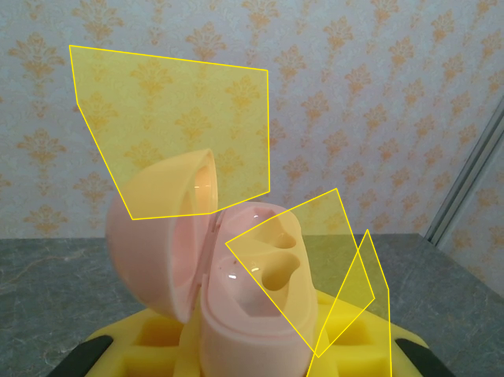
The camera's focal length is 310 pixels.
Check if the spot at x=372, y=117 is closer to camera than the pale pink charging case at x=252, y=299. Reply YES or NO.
NO
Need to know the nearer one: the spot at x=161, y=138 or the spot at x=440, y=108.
spot at x=161, y=138
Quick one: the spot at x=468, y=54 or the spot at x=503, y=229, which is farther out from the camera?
spot at x=503, y=229
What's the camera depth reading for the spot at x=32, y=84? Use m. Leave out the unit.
0.409
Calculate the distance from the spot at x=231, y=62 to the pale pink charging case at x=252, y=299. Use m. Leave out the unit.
0.470
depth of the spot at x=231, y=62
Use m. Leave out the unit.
0.478
